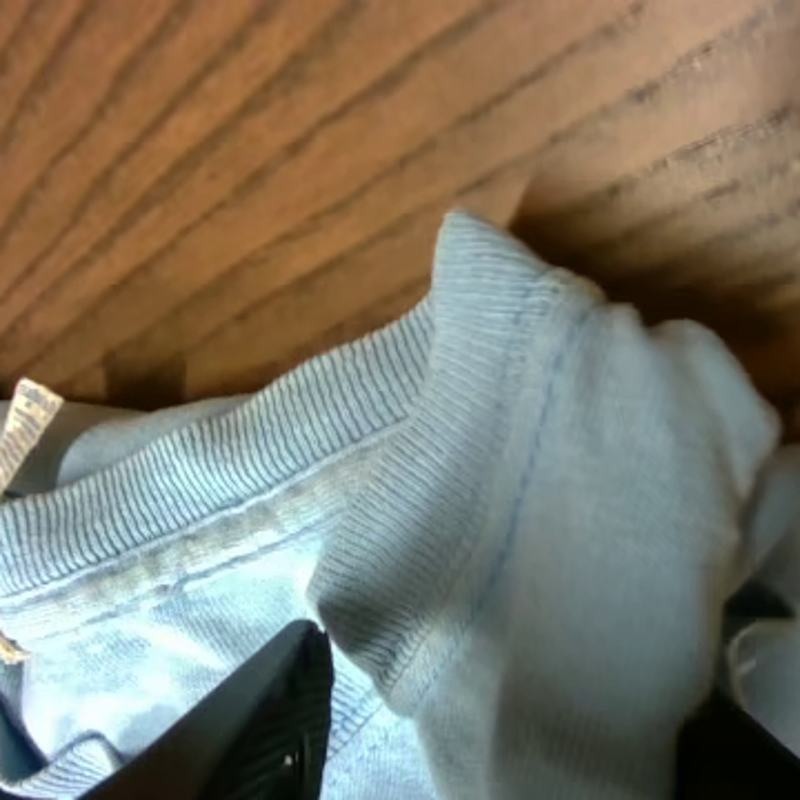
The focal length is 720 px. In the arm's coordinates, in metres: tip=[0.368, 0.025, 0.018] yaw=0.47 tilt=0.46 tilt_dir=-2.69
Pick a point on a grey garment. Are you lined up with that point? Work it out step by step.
Grey garment: pixel (503, 492)
Spot straight below the gripper: (463, 661)
Gap right in the picture: about 0.001 m
Gap up in the picture: about 0.023 m
Picture right, in the arm's axes = (cos(yaw), sin(yaw)) = (cos(0.47), sin(0.47)) = (0.892, 0.453)
Picture up, in the arm's axes = (-sin(yaw), cos(yaw)) = (-0.453, 0.892)
Move = gap right * picture right + gap up * picture up = 0.001 * (0.892, 0.453) + 0.023 * (-0.453, 0.892) = (-0.010, 0.021) m
New position = tip + move = (0.368, 0.025) + (-0.010, 0.021) = (0.358, 0.046) m
Distance to move = sqrt((-0.010)^2 + 0.021^2) = 0.023 m
Lined up (within 0.02 m)? 0.023 >= 0.02, so no
